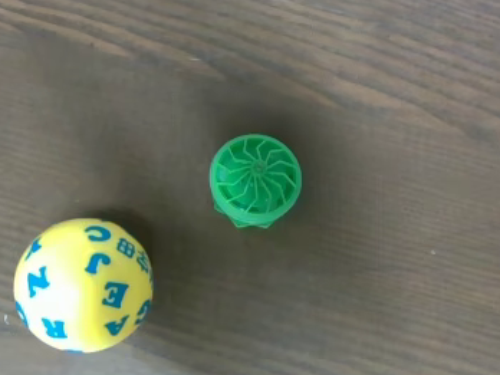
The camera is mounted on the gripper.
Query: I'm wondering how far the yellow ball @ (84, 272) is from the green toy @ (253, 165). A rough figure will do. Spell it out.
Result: Eleven centimetres
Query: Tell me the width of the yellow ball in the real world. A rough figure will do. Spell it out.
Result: Six centimetres
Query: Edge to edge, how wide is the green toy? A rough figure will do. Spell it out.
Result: Five centimetres
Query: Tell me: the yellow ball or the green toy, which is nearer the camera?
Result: The yellow ball
